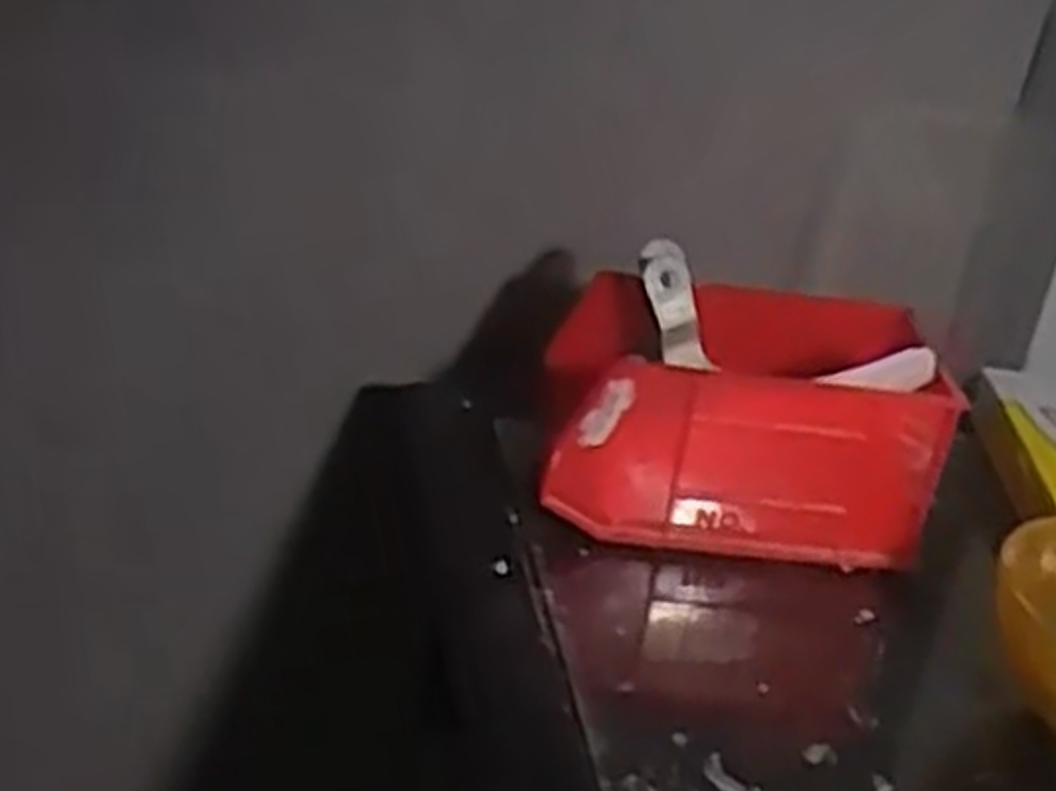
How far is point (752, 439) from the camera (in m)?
0.597
